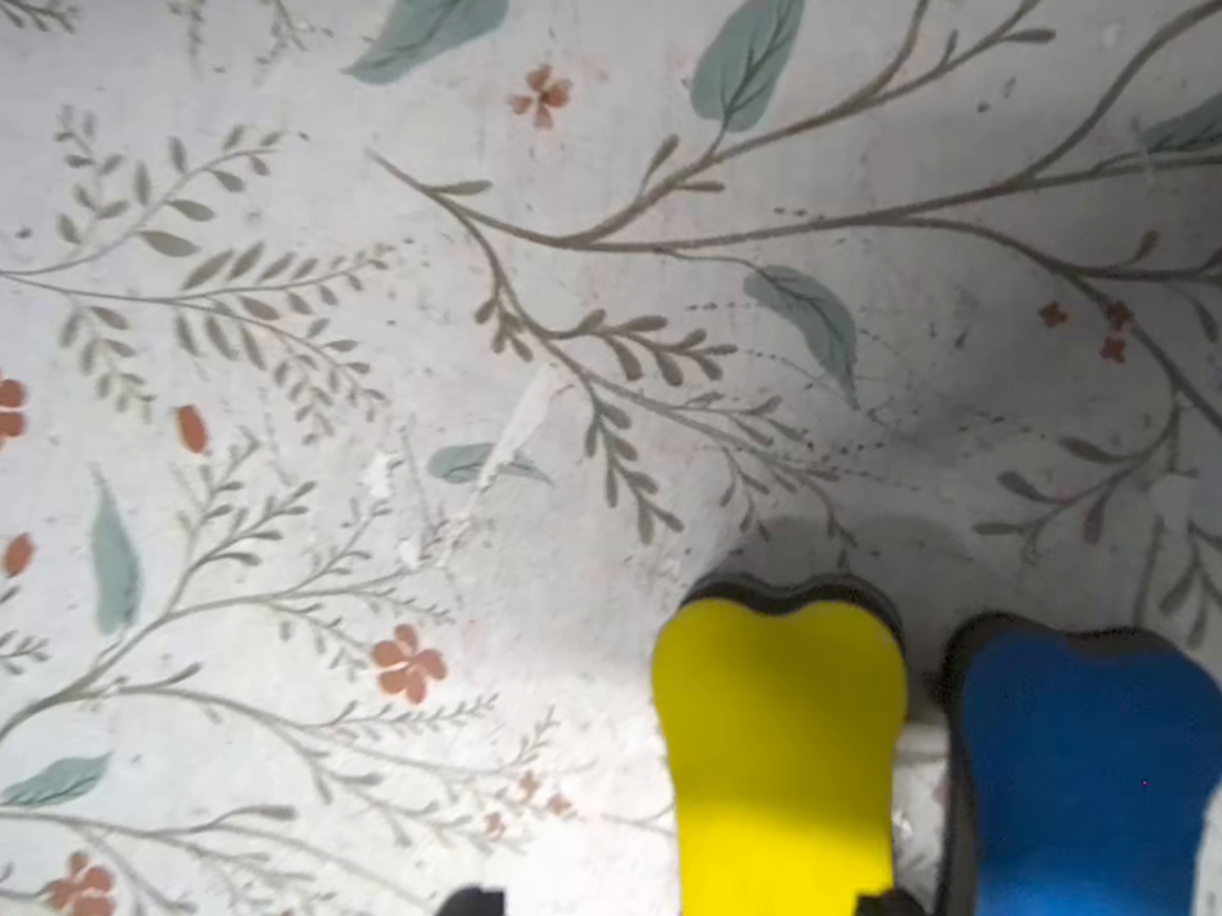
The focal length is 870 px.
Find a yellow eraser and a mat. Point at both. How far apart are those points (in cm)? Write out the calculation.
Yellow eraser: at (769, 821), depth: about 13.5 cm
Mat: at (159, 489), depth: about 17.8 cm
Difference across the image: about 12.8 cm
Depth difference = 17.8 - 13.5 = 4.3 cm
Straight-line distance = sqrt(difference across the image^2 + depth difference^2) = sqrt(12.8^2 + 4.3^2) = 13.5 cm
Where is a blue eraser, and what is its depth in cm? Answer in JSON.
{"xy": [1083, 863], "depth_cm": 12.5}
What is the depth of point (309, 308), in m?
0.171
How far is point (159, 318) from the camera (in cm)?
17.7
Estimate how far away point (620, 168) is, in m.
0.158
